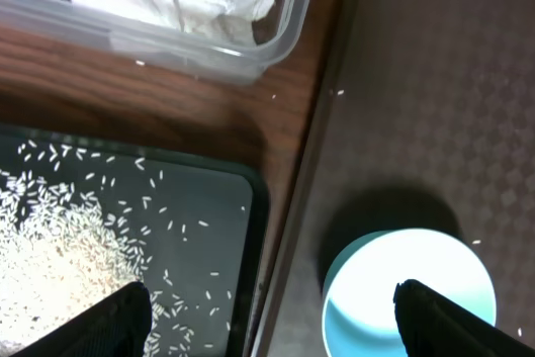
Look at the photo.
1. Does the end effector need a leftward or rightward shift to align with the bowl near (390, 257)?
The bowl near (390, 257) lies to the gripper's right.
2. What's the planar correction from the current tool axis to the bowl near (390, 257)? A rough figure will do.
To line the gripper up with the bowl near (390, 257) in its own frame, it should move 95 mm right and 95 mm down.
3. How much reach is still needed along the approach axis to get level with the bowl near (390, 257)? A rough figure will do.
Counting only the direction the gripper points, the bowl near (390, 257) is ahead of the jaw tips by 136 mm.
